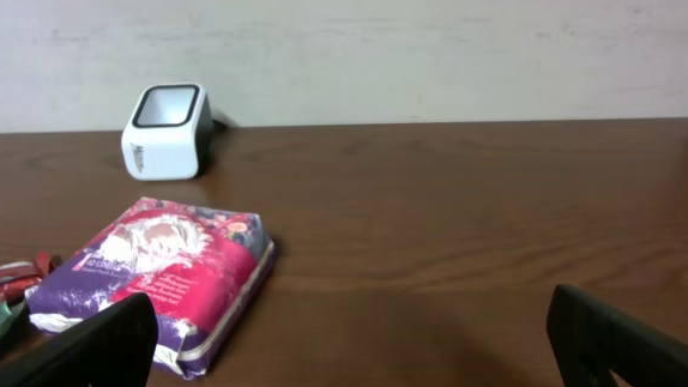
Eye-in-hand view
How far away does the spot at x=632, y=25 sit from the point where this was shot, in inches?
20.9

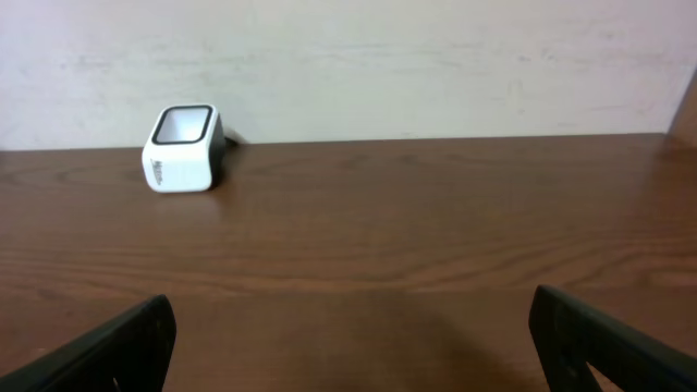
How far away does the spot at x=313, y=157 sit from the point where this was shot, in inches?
22.2

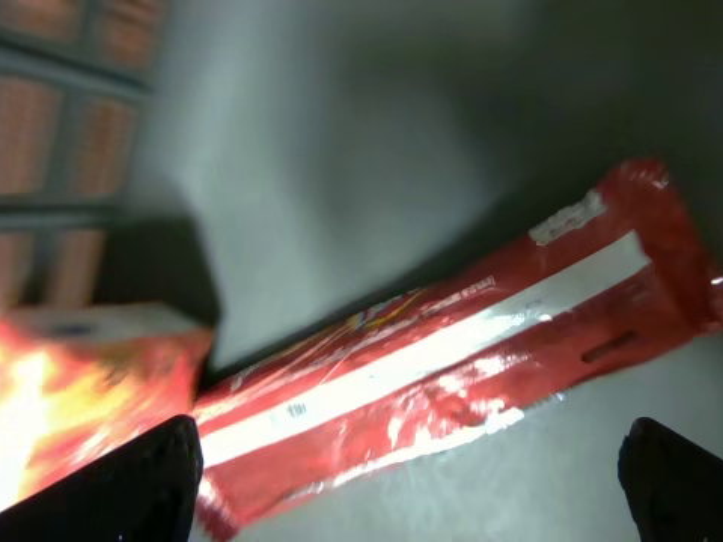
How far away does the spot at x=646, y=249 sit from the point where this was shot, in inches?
4.4

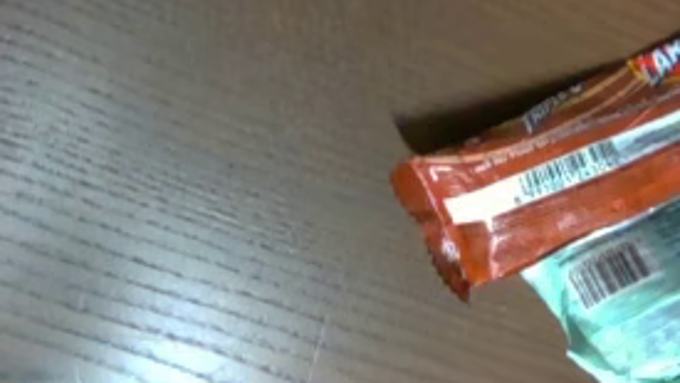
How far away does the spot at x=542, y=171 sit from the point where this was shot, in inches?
9.1

